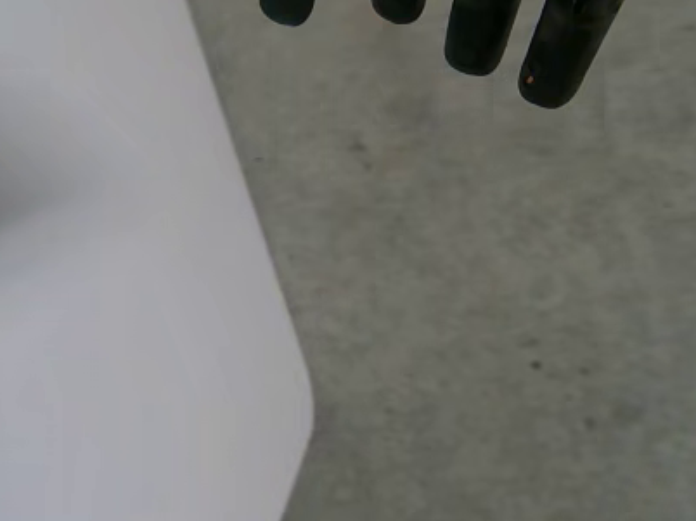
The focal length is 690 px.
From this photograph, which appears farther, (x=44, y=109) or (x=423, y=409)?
(x=423, y=409)

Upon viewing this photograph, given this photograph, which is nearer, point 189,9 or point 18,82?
point 18,82

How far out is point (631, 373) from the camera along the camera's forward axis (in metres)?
0.625

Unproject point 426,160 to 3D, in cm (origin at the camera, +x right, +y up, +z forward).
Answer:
(6.5, 8.5, 58.9)

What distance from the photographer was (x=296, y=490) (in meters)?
0.731

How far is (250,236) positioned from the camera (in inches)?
23.55

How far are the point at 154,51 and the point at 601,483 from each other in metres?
0.552

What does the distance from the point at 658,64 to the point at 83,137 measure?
425 mm

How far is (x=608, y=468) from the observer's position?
2.161 ft

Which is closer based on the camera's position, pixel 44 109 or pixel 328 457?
pixel 44 109

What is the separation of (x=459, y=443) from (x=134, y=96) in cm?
44.5

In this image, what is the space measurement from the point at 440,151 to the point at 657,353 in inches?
10.03

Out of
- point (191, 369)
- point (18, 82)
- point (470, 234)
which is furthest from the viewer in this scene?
point (470, 234)

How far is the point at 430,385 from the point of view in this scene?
2.157 feet

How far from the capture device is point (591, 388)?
2.083 ft

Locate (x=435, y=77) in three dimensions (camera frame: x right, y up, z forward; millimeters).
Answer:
(70, 149, 566)

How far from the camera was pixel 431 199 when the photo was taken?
599 millimetres

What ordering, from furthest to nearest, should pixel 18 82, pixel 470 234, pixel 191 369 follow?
pixel 470 234, pixel 191 369, pixel 18 82

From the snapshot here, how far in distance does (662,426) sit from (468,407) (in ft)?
0.544

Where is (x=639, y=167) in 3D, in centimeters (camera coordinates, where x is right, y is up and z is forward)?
(22.9, 7.4, 56.8)

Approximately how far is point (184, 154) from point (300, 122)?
13.1 centimetres

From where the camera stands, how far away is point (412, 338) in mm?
645

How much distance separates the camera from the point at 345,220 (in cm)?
61.6
